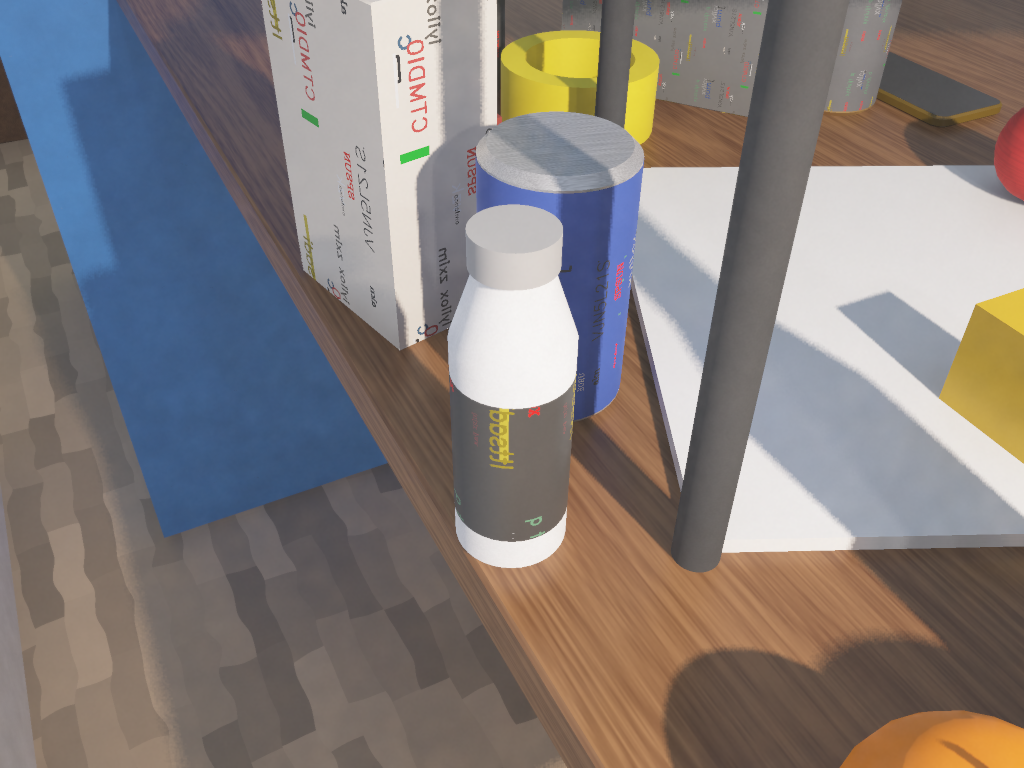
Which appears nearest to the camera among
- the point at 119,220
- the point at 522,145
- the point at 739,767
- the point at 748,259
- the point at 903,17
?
the point at 748,259

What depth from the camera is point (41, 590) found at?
1355 mm

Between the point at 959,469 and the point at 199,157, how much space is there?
97.0 cm

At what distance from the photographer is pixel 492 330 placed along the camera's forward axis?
0.953ft

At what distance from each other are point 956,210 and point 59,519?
136.9 cm

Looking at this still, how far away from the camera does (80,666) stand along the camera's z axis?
1.26m

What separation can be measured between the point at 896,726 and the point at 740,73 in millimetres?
525

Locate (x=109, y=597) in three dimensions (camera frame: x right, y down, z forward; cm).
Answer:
(-58.3, 30.9, 134.7)

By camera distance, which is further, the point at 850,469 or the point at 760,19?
the point at 760,19

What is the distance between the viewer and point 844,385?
0.43m

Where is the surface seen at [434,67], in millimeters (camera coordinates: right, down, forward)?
(-32, -132, 387)

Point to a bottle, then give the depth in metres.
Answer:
(512, 388), 0.298 metres

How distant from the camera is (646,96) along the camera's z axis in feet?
2.04

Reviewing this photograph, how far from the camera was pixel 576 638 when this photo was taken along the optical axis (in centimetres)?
33.0

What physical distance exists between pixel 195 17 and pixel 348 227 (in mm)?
512

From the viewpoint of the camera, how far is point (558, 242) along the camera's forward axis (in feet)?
0.92

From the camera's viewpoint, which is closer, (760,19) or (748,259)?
(748,259)

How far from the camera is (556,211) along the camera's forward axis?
34.5cm
